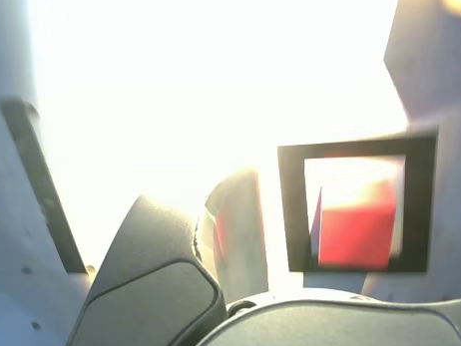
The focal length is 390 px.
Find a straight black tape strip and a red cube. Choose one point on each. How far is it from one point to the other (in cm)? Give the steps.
Straight black tape strip: pixel (41, 182), depth: about 29.3 cm
Red cube: pixel (359, 224), depth: about 22.5 cm
Difference across the image: about 22.4 cm
Depth difference = 29.3 - 22.5 = 6.8 cm
Distance = sqrt(difference across the image^2 + depth difference^2) = sqrt(22.4^2 + 6.8^2) = 23.4 cm
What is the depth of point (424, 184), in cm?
24.4
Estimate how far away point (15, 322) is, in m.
0.368
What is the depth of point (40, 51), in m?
0.250
